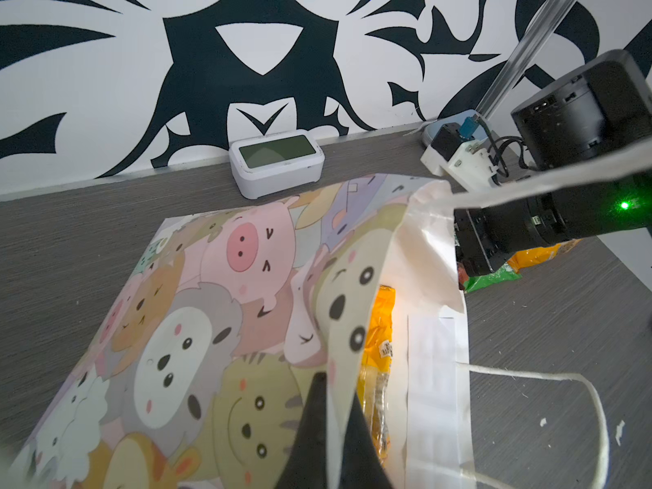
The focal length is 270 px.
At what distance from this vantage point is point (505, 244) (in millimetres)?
266

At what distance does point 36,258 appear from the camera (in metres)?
0.317

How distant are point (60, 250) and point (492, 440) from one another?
1.789 ft

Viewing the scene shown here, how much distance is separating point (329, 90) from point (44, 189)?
443 mm

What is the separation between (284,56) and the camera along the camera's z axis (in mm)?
392

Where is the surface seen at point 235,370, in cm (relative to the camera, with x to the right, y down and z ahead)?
(-3.9, 5.1, 12.2)

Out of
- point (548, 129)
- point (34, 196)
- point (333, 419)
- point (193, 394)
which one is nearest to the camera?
point (333, 419)

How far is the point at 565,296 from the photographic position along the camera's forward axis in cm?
44.3

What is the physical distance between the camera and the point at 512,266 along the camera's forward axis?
38.4 cm

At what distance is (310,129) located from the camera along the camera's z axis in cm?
51.6

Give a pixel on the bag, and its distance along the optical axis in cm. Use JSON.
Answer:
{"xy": [204, 317], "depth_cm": 15.8}

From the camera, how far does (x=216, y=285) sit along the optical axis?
0.546ft

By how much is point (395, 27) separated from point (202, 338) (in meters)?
0.508

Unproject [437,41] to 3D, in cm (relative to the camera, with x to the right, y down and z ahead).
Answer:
(20.8, -35.4, 49.2)

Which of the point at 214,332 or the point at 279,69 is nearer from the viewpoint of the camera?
the point at 214,332

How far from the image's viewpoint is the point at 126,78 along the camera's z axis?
1.078ft

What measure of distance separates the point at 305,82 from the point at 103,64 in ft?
0.866

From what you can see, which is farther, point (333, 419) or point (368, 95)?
point (368, 95)
